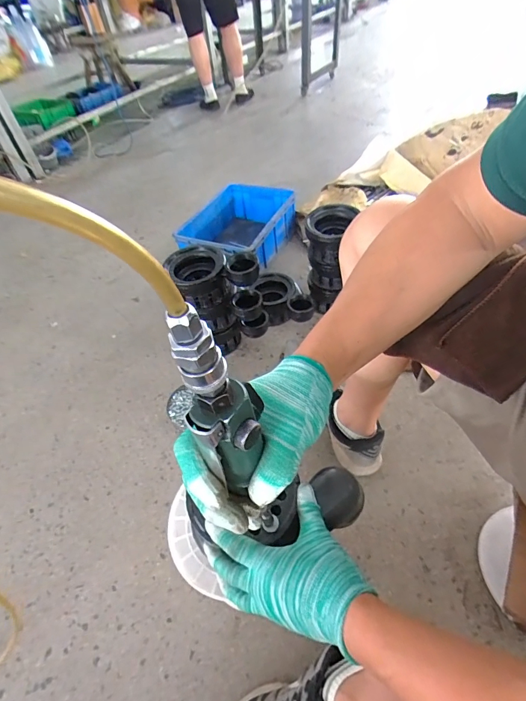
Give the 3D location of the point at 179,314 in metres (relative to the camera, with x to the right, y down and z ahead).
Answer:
(-0.036, -0.015, 0.154)

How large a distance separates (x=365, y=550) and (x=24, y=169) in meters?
2.106

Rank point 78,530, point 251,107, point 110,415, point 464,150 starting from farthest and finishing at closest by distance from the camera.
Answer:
point 251,107 → point 464,150 → point 110,415 → point 78,530

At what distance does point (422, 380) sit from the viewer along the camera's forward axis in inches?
22.37

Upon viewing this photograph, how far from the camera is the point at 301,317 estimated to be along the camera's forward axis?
95.1 centimetres

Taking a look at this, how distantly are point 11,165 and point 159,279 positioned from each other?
2187mm

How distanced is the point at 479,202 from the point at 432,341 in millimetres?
168

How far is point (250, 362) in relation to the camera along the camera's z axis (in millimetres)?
956

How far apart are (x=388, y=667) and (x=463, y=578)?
44.3 cm

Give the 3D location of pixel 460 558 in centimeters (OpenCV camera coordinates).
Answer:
(34.3, 36.1, 62.2)

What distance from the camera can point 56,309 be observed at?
3.755 feet

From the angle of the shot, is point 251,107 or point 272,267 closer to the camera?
point 272,267

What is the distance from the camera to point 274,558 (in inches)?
14.32

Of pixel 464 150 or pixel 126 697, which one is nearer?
pixel 126 697

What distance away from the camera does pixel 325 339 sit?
315 millimetres

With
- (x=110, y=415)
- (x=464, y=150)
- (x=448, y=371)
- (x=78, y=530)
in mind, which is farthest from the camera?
(x=464, y=150)

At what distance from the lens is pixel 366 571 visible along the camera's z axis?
2.041ft

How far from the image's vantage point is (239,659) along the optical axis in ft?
1.836

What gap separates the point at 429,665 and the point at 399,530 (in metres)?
0.452

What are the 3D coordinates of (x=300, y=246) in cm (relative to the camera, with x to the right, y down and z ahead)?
(13.6, -37.5, 129.4)

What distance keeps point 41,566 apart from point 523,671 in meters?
0.761

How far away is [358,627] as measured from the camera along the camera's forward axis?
29.7 centimetres
